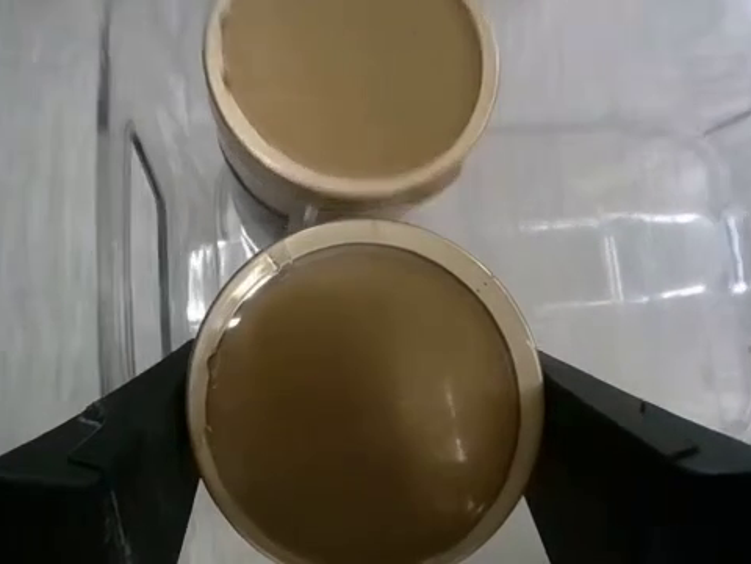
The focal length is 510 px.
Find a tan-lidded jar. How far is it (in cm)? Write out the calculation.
Position in the image: (368, 386)
Edges: (188, 391), (542, 391)
Size in the image = 542 - 188 = 354 px
Physical size ≈ 5.8 cm
Depth = focal length × physical size / size in the image = 510 × 5.8 / 354 = 8.4 cm
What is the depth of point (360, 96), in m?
0.101
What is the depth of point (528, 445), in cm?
8.2
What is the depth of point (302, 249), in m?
0.085
